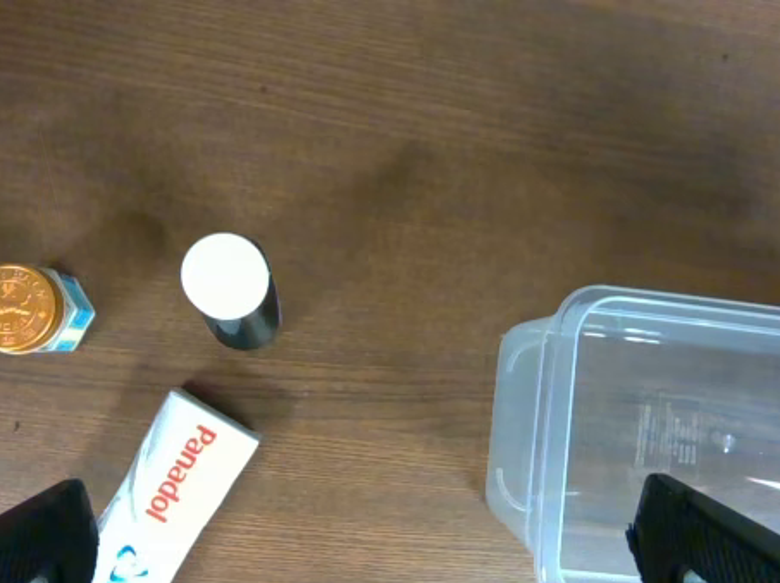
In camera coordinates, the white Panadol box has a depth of 0.26 metres.
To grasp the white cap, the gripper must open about 0.03 metres.
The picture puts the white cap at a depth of 0.20 metres.
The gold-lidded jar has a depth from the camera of 0.24 metres.
